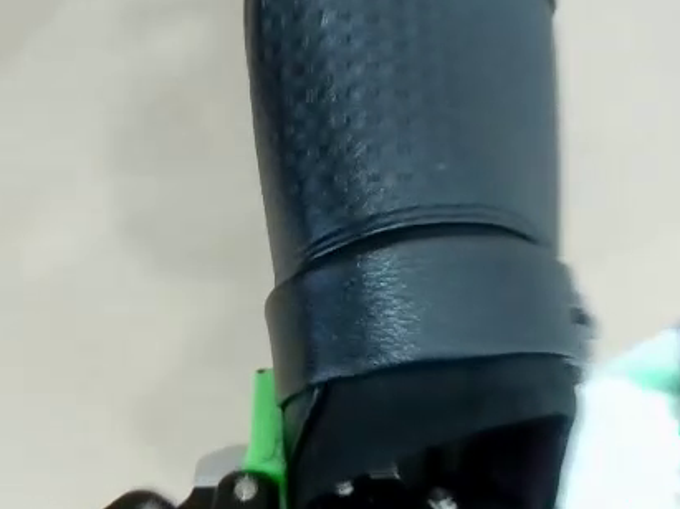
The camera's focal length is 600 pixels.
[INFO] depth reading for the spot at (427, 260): 99 mm.
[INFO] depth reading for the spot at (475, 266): 99 mm.
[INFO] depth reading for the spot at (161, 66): 245 mm.
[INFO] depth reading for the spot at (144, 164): 261 mm.
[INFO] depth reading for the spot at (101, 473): 331 mm.
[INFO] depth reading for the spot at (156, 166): 262 mm.
